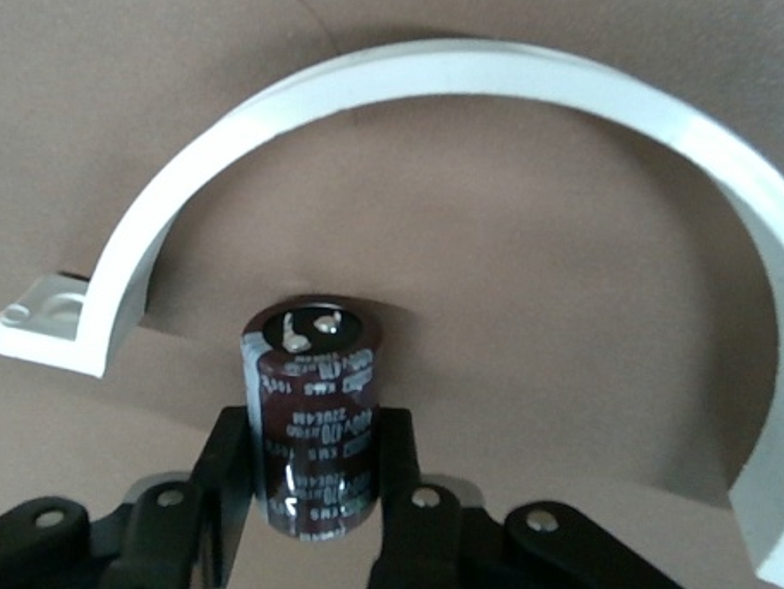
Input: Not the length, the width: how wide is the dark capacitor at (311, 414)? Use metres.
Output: 0.027 metres
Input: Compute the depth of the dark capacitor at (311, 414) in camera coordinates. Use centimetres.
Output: 13.4 centimetres
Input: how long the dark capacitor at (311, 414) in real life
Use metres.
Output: 0.053 metres
